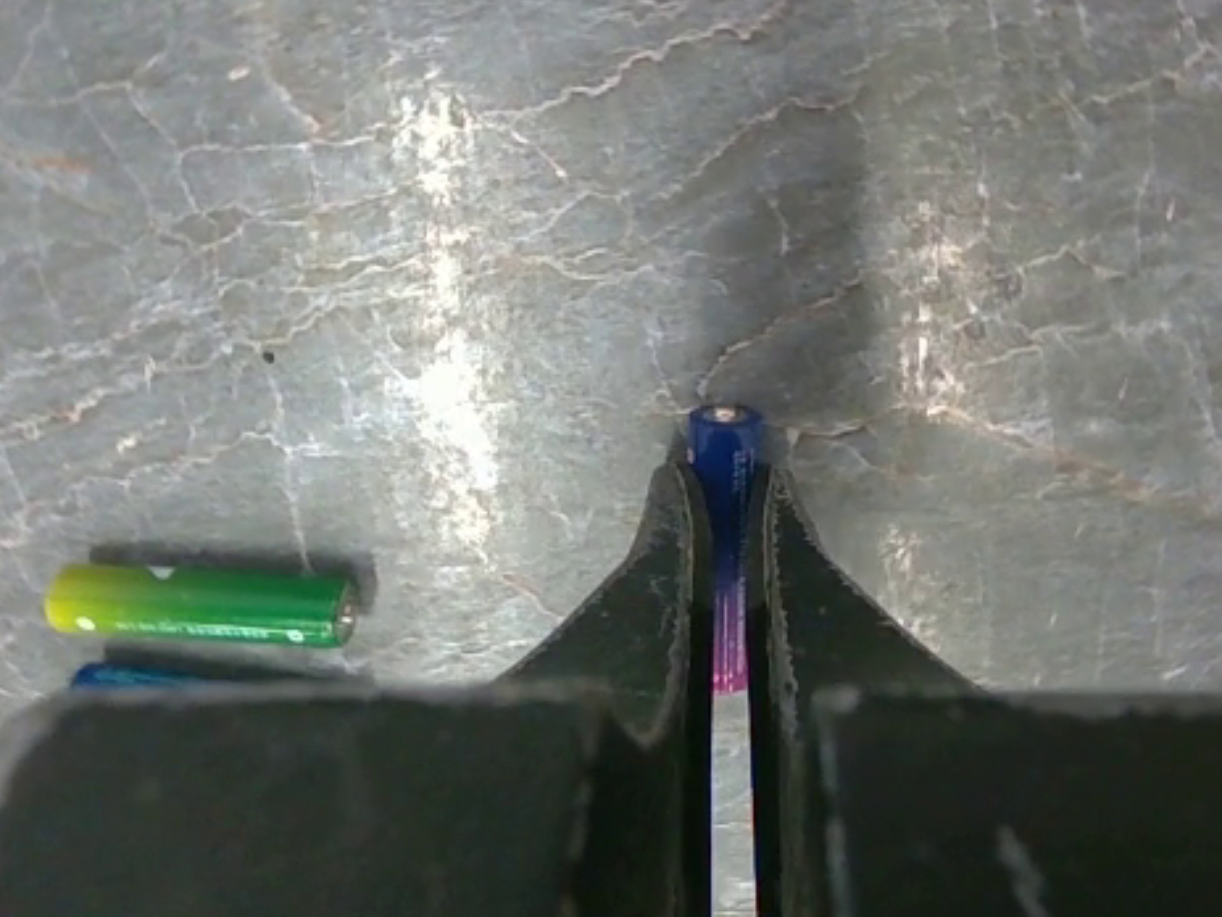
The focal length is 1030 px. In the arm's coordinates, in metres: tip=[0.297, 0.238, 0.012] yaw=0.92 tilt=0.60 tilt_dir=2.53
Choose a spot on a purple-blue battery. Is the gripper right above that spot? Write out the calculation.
Purple-blue battery: at (725, 430)
Going straight down, the gripper lands at: (730, 491)
Gap right in the image ~ -0.001 m
Gap up in the image ~ 0.009 m
Image right, in the arm's axes = (cos(yaw), sin(yaw)) = (cos(0.92), sin(0.92)) = (0.606, 0.796)
Image up, in the arm's axes = (-sin(yaw), cos(yaw)) = (-0.796, 0.606)
Move = gap right * image right + gap up * image up = -0.001 * (0.606, 0.796) + 0.009 * (-0.796, 0.606) = (-0.008, 0.005) m
Target = tip + move = (0.297, 0.238) + (-0.008, 0.005) = (0.289, 0.243) m
Distance to move = sqrt((-0.008)**2 + 0.005**2) = 0.009 m
Lined up (within 0.02 m)? 0.009 < 0.02, so yes
